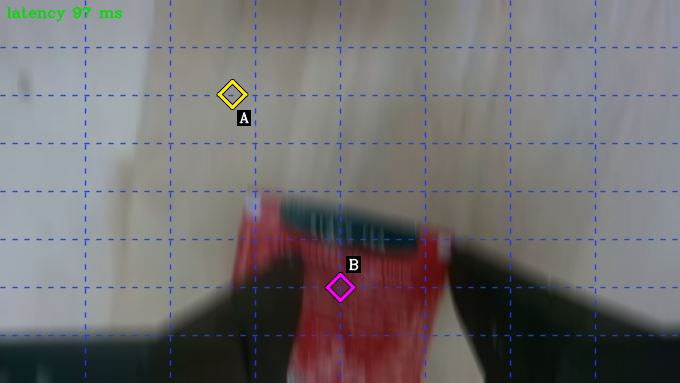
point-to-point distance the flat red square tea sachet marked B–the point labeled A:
62 millimeters
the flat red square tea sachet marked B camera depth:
100 millimeters
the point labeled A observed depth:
91 millimeters
